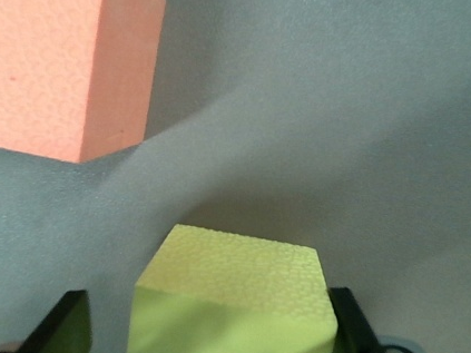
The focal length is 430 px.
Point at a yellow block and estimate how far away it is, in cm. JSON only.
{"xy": [234, 324], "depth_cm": 12.2}
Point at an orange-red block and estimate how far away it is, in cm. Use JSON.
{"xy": [25, 37], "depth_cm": 11.3}
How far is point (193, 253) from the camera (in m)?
0.153
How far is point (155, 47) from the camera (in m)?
0.169
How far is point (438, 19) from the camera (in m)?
0.167
